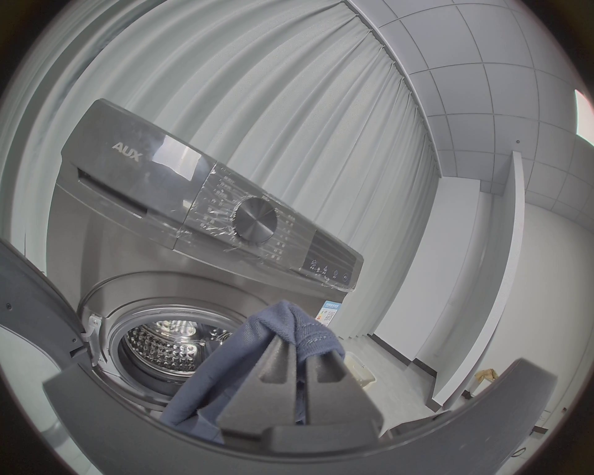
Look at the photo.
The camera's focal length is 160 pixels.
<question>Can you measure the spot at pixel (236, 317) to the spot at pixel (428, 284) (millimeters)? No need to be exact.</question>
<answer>~2485 mm</answer>
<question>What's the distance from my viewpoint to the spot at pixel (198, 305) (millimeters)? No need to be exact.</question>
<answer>~215 mm</answer>
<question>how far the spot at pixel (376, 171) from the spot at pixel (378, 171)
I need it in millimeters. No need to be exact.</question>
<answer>~26 mm</answer>
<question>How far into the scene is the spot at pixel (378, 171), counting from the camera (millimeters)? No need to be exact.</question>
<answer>~1146 mm</answer>
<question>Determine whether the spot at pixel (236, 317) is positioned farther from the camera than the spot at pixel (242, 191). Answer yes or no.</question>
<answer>yes</answer>
